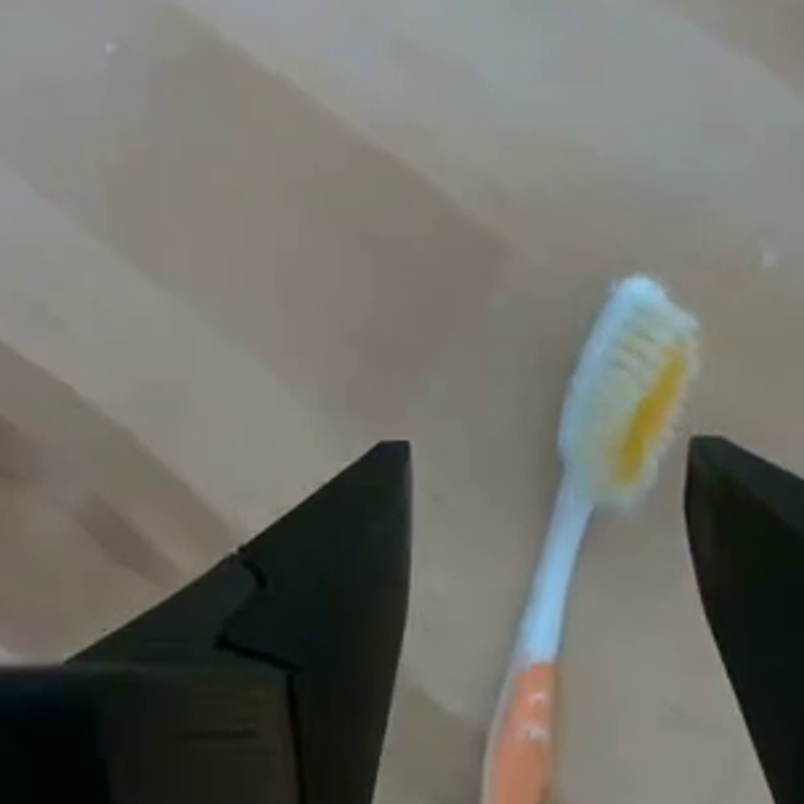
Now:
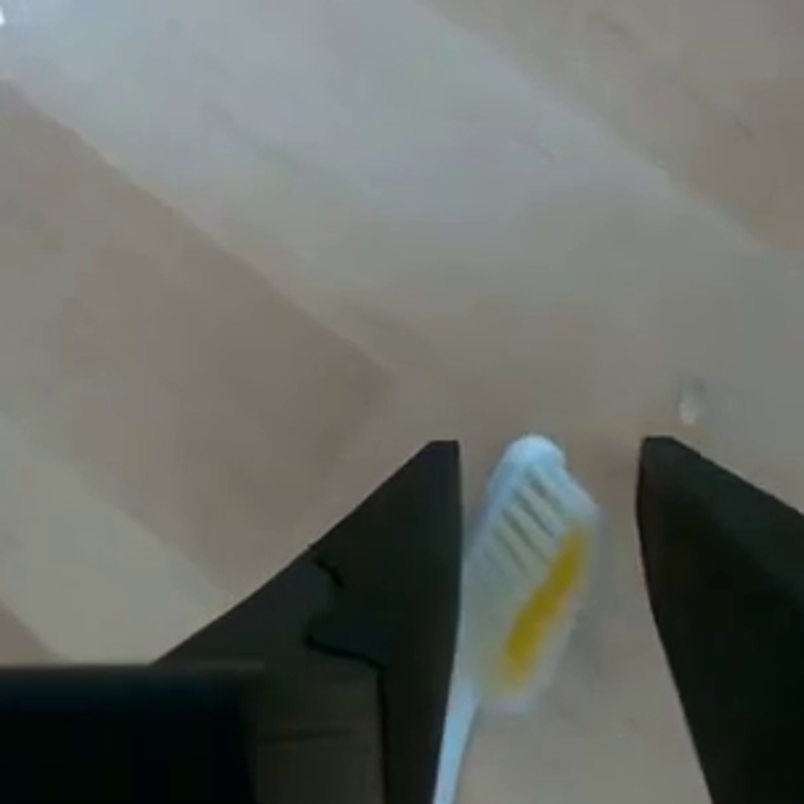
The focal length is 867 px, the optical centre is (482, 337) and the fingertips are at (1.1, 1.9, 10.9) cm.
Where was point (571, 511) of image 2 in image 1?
[675, 328]
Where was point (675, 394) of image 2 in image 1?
[757, 240]
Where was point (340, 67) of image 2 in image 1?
out of view
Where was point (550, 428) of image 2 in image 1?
[652, 273]
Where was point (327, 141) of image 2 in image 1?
[467, 52]
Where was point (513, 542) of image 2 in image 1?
[624, 359]
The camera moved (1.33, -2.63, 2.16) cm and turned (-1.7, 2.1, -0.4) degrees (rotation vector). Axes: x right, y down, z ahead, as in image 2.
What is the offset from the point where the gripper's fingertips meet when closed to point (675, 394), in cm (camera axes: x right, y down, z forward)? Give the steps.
Same point in image 1: (757, 240)
Lens distortion: small
Without the rotation = (757, 240) rotated by (1.7, -2.1, 0.4) degrees = (724, 217)
Parallax in y = 217 − 394 = -177 px
Pixels from centre = 217 − 337 = -120 px
Depth = (focal length × move down − pixels from centre × move ahead) ÷ parallax = (867 × (-2.63) − (-120) × 2.16) ÷ (-177) = (-2280.21 − (-259.2)) ÷ (-177) = -2021.01 ÷ (-177) = 11.4 cm
Right of the camera = (x − centre x) × depth ÷ focal length = (675 − 482) × 11.4 ÷ 867 = 2.5 cm
Down from the camera = (y − centre y) × depth ÷ focal length = (394 − 337) × 11.4 ÷ 867 = 0.7 cm
Offset = (right, down, depth) − fingertips = (2.5, 0.7, 11.4) − (1.1, 1.9, 10.9) = (1.4, -1.2, 0.5) cm
Between the fingers? maybe
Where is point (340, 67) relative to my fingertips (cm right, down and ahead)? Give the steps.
Same point in image 1: out of view, so can't triangulate
Depth by eye ≈ 12.1 cm
Right of the camera = (x − centre x) × depth ÷ focal length = (340 − 482) × 12.1 ÷ 867 = -2.0 cm
Down from the camera = (y − centre y) × depth ÷ focal length = (67 − 337) × 12.1 ÷ 867 = -3.8 cm
Offset = (right, down, depth) − fingertips = (-2.0, -3.8, 12.1) − (1.1, 1.9, 10.9) = (-3.1, -5.7, 1.2) cm
Between the fingers? no
